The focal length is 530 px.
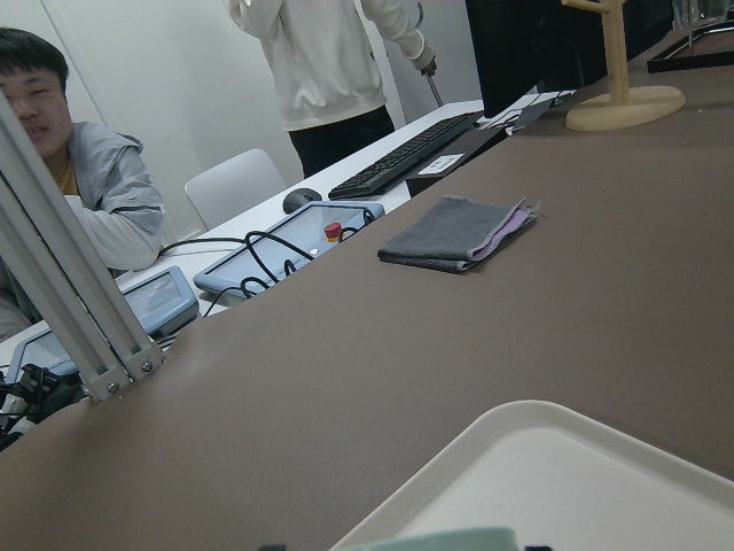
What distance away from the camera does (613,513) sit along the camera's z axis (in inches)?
9.52

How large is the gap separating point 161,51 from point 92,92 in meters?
0.327

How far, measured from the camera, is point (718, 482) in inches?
8.99

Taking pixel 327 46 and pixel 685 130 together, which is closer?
pixel 685 130

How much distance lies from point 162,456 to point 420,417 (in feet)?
0.630

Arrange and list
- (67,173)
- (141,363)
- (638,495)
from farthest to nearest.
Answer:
1. (67,173)
2. (141,363)
3. (638,495)

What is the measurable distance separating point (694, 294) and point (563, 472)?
0.174 meters

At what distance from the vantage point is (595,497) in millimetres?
251

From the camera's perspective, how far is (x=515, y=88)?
0.848 m

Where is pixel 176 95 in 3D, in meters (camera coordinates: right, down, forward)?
(-0.819, -0.780, 2.278)

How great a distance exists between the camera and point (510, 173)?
2.178 feet

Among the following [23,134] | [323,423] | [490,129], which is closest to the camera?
[323,423]

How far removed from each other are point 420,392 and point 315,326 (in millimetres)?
151

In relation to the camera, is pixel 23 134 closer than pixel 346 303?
Yes

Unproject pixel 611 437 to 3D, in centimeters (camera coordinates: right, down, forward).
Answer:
(12.3, 8.0, 26.8)

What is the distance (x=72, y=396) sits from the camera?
26.85 inches

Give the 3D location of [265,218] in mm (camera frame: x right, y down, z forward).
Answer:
(-225, -132, 1173)

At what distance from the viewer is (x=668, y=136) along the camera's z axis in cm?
61.4

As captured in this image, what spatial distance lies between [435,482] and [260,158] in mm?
1678

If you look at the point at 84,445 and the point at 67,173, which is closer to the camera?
the point at 84,445

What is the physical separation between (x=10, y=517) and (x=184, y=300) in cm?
47.4

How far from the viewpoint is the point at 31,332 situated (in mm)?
1041

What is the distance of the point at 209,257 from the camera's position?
1.042 metres
